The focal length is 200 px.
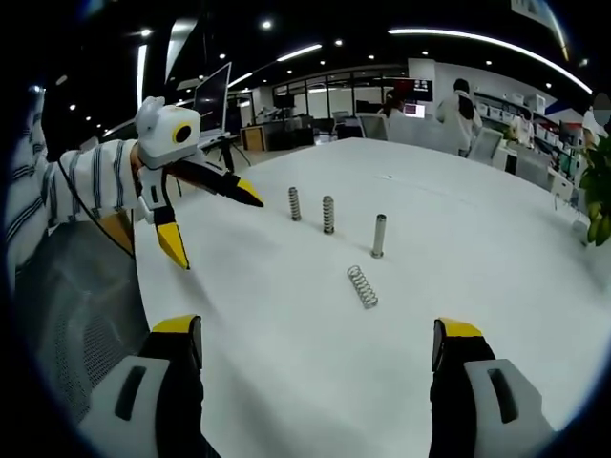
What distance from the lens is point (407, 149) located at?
2.708ft

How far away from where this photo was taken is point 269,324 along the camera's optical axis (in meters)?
0.184

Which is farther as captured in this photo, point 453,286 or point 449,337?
point 453,286

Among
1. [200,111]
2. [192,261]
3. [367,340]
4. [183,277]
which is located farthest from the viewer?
[200,111]

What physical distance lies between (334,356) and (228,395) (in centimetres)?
10.2

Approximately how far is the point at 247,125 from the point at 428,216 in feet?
19.701

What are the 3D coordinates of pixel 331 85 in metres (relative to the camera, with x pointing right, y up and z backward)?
(0.506, 4.175, -4.564)

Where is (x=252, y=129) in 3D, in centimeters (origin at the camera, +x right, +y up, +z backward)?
(-158.9, 271.4, -458.7)

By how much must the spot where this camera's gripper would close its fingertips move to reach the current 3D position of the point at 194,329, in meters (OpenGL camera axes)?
(-0.064, 0.013, 0.045)

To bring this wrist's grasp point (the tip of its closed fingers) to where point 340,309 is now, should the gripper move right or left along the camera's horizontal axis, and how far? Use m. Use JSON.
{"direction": "right", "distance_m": 0.023}

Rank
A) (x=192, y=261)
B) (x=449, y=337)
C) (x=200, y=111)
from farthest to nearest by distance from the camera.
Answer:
1. (x=200, y=111)
2. (x=192, y=261)
3. (x=449, y=337)

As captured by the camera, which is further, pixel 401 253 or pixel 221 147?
pixel 221 147

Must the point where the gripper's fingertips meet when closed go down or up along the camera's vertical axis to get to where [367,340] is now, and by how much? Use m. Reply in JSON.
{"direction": "down", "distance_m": 0.035}

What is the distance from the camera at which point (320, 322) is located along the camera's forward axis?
0.183m

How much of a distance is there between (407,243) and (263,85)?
6745 millimetres

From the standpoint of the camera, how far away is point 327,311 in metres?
0.194

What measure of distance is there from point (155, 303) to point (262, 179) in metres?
0.441

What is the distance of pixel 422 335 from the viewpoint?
0.154m

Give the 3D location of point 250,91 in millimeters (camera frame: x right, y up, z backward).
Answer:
(-1958, 4427, -4913)

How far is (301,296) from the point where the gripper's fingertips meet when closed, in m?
0.089

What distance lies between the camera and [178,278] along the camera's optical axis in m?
0.244

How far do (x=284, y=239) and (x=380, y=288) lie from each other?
0.521 ft

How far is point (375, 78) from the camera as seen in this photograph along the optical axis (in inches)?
154.86

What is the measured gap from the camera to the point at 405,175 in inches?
20.13

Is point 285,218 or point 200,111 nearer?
point 285,218

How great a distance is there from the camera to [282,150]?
456.8 cm
